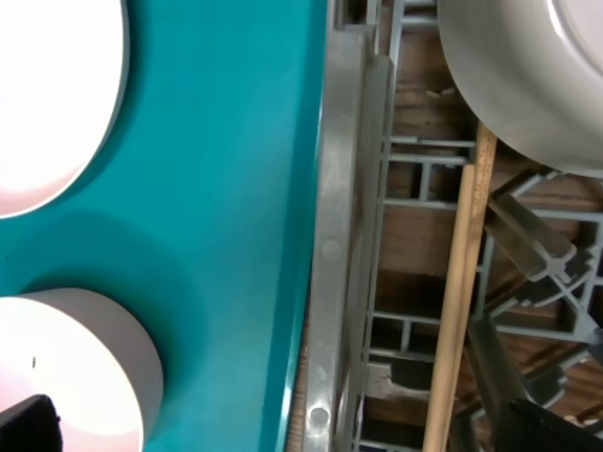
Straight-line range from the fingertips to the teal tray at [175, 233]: 6.5 inches.
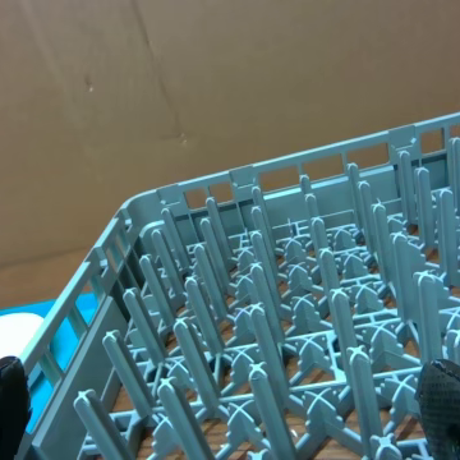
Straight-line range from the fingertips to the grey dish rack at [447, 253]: 12.9 inches.
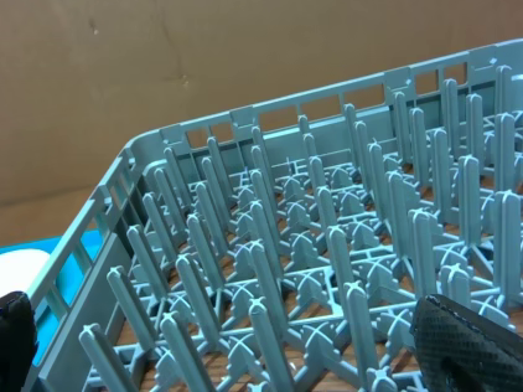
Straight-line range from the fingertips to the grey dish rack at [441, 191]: 12.9 inches.
